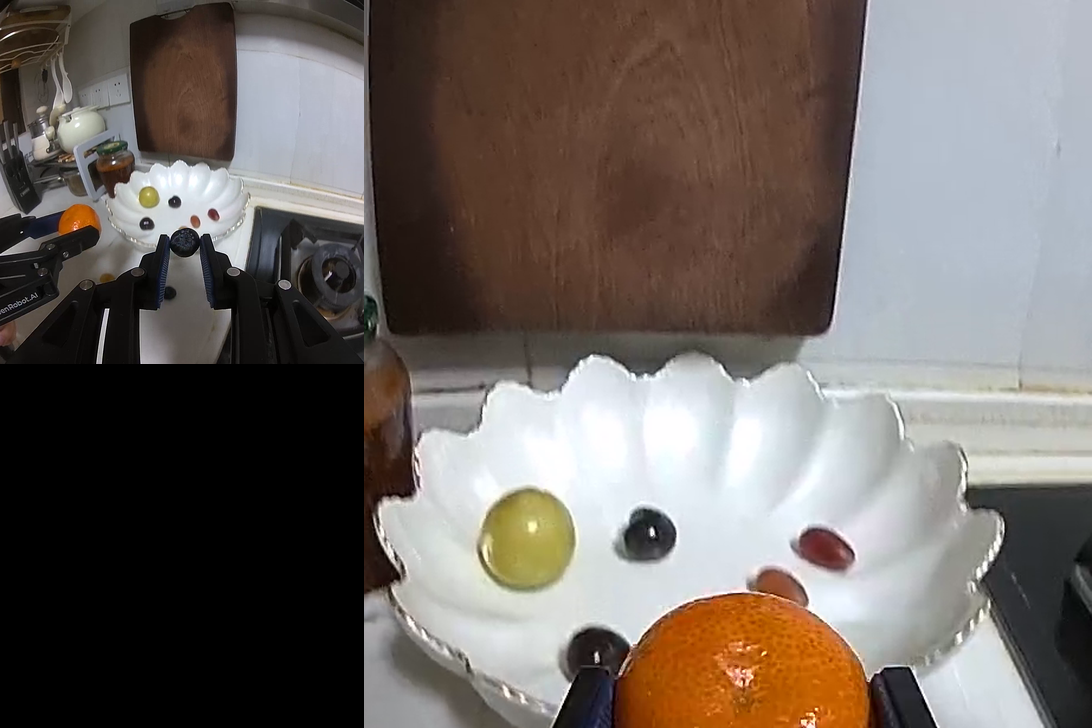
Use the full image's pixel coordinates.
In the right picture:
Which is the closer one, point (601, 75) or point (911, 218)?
point (601, 75)

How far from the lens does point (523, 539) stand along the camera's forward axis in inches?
13.01

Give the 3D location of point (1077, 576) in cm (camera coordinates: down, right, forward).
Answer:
(11.4, 19.8, 36.3)

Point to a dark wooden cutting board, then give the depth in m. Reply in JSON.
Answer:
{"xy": [622, 15], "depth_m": 0.355}

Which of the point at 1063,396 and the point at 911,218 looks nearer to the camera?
the point at 911,218

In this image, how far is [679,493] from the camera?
427 millimetres

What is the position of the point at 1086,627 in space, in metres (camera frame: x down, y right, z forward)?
(0.134, 0.193, 0.336)

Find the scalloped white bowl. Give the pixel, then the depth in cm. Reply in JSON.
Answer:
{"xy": [906, 466], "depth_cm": 39.0}

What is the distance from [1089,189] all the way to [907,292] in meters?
0.149

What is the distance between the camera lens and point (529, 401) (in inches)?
16.19

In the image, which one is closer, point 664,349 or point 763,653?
point 763,653

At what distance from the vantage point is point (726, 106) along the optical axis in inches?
14.95

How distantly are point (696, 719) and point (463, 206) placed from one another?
355 mm

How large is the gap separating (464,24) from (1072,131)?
0.372 meters

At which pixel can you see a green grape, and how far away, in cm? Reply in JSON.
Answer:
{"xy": [528, 539], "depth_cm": 33.1}

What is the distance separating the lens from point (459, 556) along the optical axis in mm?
331

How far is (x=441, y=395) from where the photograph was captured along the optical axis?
1.521 feet

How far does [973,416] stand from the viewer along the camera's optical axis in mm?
494

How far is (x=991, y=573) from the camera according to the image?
1.235ft

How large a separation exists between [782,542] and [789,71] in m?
0.259

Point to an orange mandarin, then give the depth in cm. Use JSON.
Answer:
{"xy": [746, 722], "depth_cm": 9.5}
